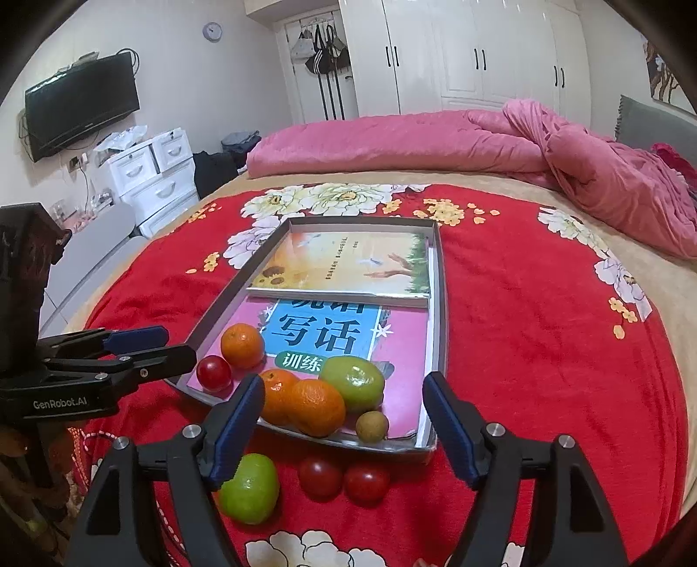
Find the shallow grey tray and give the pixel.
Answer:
(439, 305)

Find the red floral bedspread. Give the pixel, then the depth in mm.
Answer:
(545, 349), 195 mm

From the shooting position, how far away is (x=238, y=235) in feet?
1.39

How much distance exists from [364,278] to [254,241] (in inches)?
8.47

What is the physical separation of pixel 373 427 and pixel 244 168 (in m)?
1.94

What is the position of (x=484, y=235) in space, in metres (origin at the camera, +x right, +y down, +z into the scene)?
(0.195, -0.098, 0.329)

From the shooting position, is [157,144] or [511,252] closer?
[511,252]

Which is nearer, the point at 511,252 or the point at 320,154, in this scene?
the point at 511,252

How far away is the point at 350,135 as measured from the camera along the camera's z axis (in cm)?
68.4

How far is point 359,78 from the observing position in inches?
72.31

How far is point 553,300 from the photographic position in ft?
0.74

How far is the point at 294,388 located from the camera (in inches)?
6.33

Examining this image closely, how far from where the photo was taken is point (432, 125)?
25.10 inches

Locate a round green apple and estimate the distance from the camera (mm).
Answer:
(249,489), 130 mm

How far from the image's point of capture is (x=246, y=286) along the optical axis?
30.9 cm

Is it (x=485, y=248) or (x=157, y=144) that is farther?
(x=157, y=144)

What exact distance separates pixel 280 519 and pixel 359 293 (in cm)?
21.4

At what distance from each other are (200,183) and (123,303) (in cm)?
136.6

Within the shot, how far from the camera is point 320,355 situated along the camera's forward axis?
232 millimetres

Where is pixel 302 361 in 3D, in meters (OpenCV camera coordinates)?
(-0.037, 0.050, 0.229)
